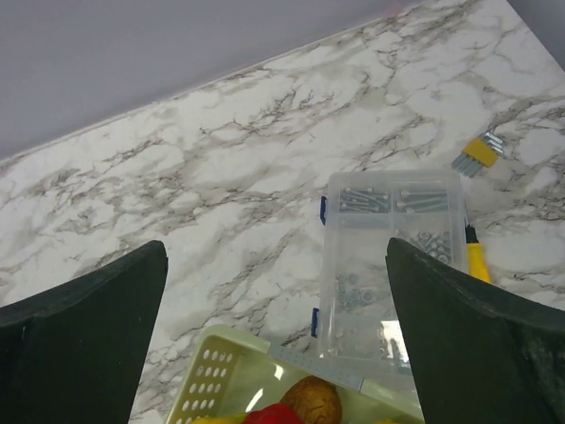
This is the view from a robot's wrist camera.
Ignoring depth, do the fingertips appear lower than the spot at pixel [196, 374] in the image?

No.

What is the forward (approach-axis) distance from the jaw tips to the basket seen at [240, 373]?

Something like 30 millimetres.

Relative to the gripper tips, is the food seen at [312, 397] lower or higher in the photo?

In the photo, the food seen at [312, 397] appears lower than the gripper tips.

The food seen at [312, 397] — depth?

I'd say 324 millimetres.

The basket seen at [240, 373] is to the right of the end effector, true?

no

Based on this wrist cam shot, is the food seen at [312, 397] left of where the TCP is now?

no

